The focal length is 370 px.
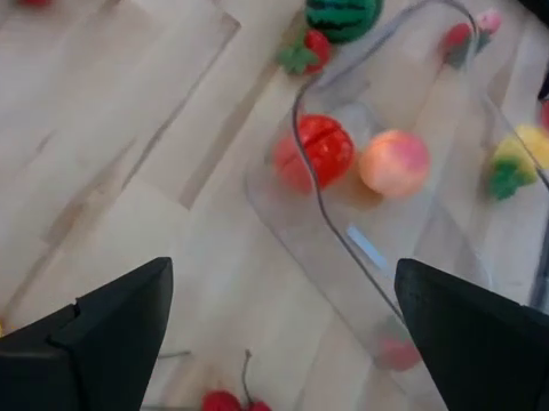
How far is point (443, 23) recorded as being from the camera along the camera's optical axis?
0.400m

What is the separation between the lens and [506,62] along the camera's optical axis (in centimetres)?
43.0

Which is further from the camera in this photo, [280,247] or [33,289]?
[280,247]

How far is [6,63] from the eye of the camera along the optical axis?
0.225 meters

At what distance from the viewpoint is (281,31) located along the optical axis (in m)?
0.315

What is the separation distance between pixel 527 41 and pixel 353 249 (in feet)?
1.193

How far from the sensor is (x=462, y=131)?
37.8 cm

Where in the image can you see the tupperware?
[309,188]

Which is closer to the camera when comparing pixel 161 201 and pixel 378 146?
pixel 161 201

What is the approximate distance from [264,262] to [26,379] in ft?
0.734

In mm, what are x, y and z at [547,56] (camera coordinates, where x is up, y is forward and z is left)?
(180, 464, -328)

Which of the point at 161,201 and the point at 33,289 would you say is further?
the point at 161,201

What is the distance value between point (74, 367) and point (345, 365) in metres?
0.253

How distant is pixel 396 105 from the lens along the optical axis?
0.350 meters

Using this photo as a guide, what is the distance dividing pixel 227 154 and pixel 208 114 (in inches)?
1.30

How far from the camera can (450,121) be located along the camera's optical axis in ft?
1.226

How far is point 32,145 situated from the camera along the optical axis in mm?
222

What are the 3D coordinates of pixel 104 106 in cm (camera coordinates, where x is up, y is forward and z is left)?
(6.7, 24.4, 11.5)
